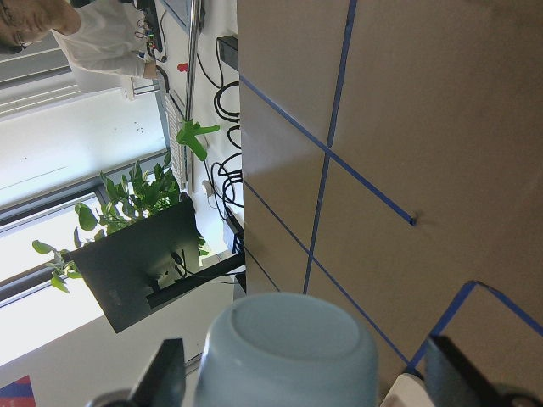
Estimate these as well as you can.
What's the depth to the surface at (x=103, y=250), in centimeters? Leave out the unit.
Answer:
96.3
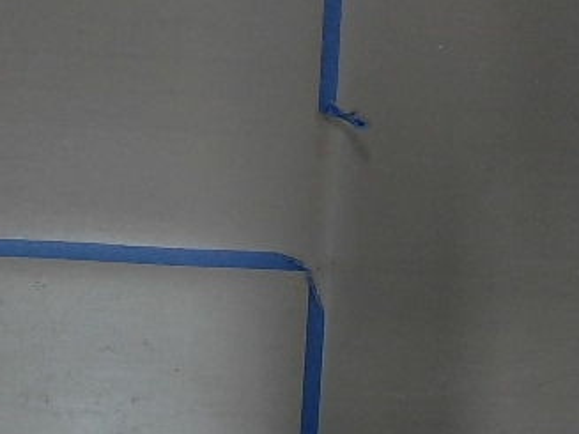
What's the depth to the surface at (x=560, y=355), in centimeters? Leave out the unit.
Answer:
47.0
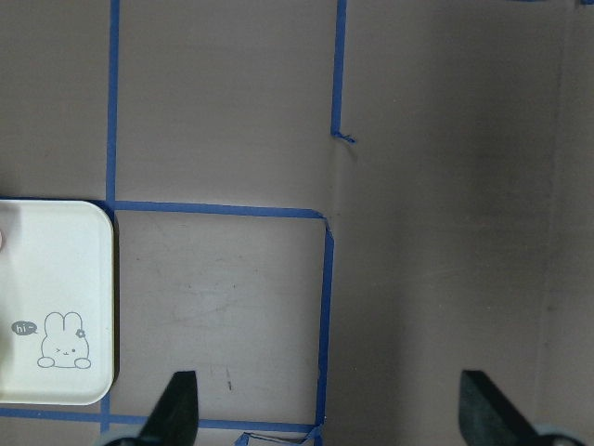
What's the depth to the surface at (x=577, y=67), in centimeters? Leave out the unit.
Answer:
45.8
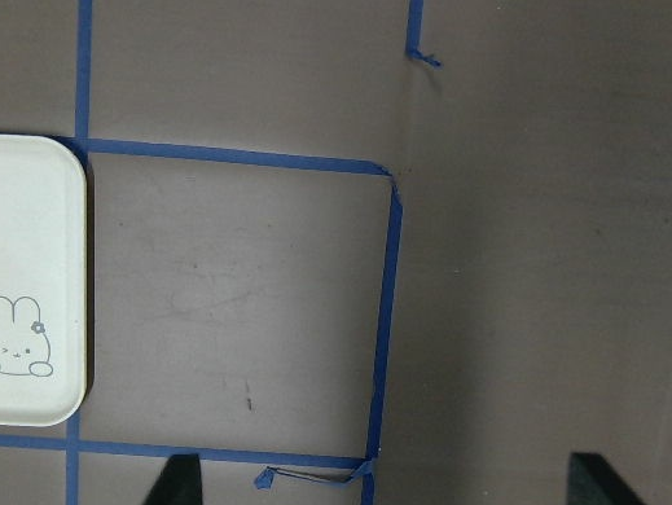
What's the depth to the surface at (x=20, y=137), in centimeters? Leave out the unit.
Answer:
44.7
